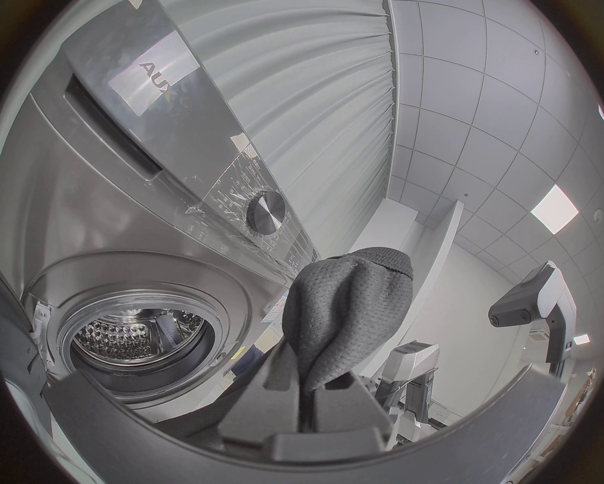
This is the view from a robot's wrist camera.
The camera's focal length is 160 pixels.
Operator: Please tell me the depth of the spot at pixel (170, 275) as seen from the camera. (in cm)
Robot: about 16.6 centimeters
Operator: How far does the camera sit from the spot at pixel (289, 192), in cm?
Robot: about 95.8 centimeters
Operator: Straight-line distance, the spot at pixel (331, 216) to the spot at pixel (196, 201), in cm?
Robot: about 144.4 centimeters
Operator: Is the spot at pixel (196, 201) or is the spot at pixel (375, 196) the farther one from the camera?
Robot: the spot at pixel (375, 196)
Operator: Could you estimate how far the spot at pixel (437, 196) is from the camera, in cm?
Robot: about 201.3 centimeters
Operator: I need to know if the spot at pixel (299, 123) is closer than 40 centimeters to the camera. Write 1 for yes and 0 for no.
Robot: 0
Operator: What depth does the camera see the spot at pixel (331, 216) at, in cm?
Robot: about 151.8 centimeters
